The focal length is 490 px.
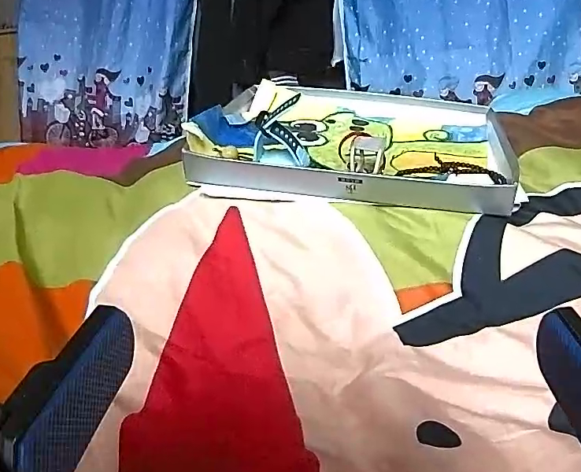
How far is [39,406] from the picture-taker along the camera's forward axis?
3.01 inches

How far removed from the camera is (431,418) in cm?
29.1

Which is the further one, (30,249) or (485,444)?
(30,249)

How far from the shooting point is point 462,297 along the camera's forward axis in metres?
0.397

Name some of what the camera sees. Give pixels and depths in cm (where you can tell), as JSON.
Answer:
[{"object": "bright cartoon bedspread", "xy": [359, 381], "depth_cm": 35.5}, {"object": "dark beaded bracelet", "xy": [449, 169]}, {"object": "blue watch strap", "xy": [290, 140]}, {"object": "shallow white box", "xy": [352, 186], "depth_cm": 46.3}]

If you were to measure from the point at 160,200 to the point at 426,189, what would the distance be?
0.898 ft

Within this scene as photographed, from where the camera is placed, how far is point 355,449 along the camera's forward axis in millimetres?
285

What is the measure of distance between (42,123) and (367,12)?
100.4 cm

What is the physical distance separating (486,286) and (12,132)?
1.719 m

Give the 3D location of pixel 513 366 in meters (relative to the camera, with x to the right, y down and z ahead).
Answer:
(0.170, 0.107, 0.340)

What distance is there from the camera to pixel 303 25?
3.937ft

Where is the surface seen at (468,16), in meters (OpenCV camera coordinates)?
(0.436, -0.539, 1.050)

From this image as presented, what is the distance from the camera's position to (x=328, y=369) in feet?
1.233

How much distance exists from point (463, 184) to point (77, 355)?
40.2 cm

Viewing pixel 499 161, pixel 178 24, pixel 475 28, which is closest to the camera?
pixel 499 161

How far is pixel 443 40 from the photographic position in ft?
3.598

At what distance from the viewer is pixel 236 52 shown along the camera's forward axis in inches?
46.74

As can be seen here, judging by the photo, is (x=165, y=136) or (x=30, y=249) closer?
(x=30, y=249)
